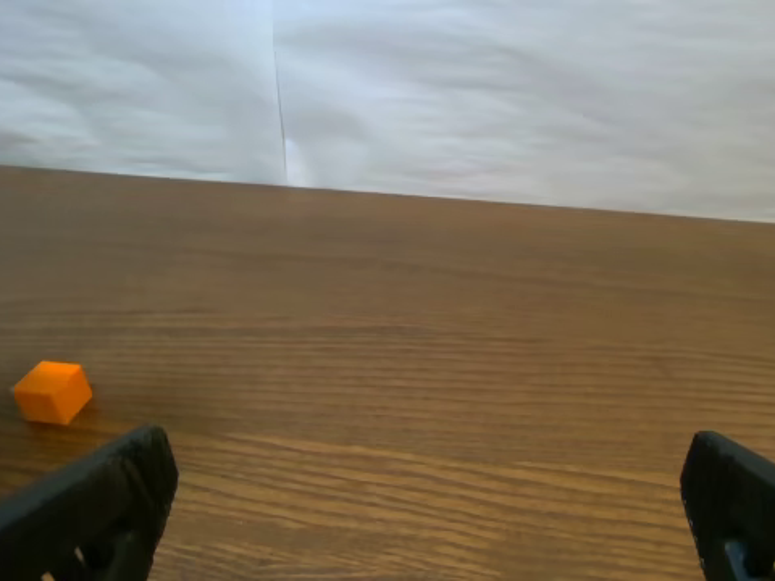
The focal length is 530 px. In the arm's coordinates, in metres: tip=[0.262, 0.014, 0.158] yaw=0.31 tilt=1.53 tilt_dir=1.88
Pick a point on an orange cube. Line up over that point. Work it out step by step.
Orange cube: pixel (52, 392)
Spot straight below the gripper: below the picture
Gap right in the picture ≈ -0.219 m
Gap up in the picture ≈ 0.165 m
Picture right, in the arm's axes = (cos(yaw), sin(yaw)) = (cos(0.31), sin(0.31)) = (0.952, 0.305)
Picture up, in the arm's axes = (-sin(yaw), cos(yaw)) = (-0.305, 0.952)
Move = gap right · picture right + gap up · picture up = -0.219 · (0.952, 0.305) + 0.165 · (-0.305, 0.952) = (-0.259, 0.090) m
Goal = tip + move = (0.262, 0.014) + (-0.259, 0.090) = (0.003, 0.104) m
Length of the move = √((-0.259)² + 0.090²) = 0.274 m
Lined up to begin with (within 0.02 m)? 0.274 ≥ 0.02, so no
